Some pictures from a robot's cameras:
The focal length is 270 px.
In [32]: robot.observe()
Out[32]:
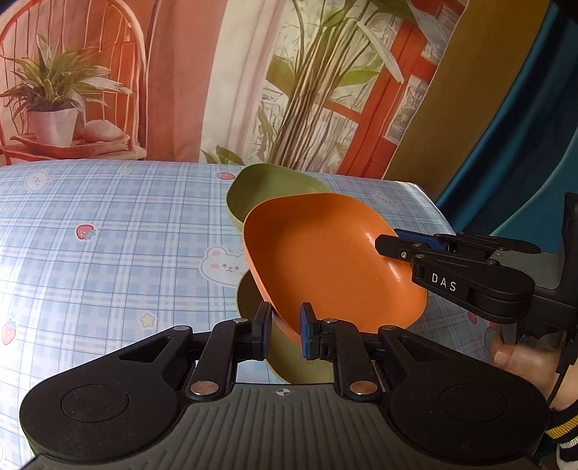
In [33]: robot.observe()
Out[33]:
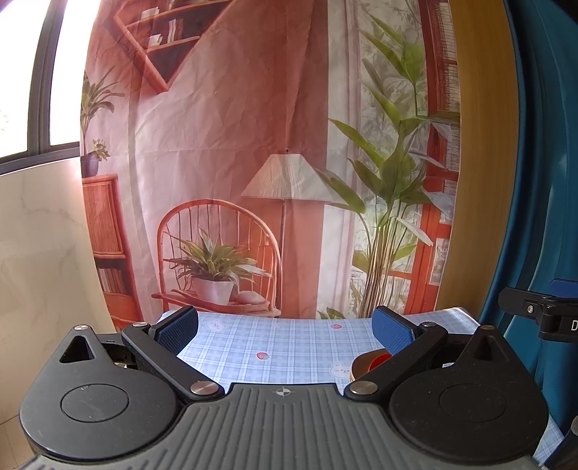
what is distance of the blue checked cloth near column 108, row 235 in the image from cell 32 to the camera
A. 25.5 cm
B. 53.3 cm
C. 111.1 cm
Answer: A
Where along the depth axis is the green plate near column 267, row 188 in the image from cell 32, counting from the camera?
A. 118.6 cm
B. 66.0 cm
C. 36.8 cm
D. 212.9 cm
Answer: C
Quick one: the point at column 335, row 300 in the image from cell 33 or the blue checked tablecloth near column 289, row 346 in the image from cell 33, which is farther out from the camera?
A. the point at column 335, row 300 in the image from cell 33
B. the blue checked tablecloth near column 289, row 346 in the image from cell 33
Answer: A
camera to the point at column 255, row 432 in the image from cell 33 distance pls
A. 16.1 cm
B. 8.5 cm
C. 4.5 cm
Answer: C
